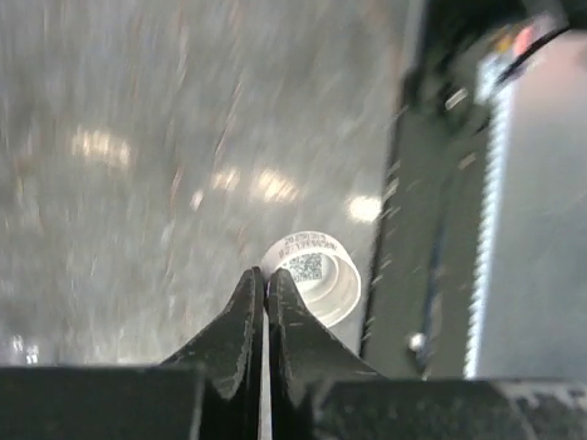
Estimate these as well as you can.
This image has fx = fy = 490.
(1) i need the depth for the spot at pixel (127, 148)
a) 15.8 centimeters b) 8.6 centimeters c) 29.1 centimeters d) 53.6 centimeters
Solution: c) 29.1 centimeters
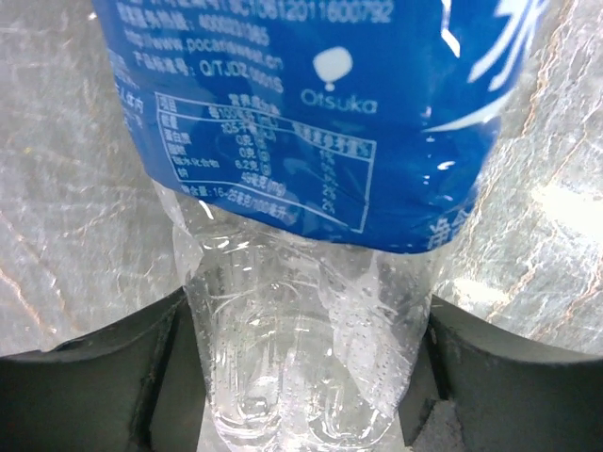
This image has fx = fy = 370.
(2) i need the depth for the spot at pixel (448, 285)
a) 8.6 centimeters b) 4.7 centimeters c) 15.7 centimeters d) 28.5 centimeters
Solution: c) 15.7 centimeters
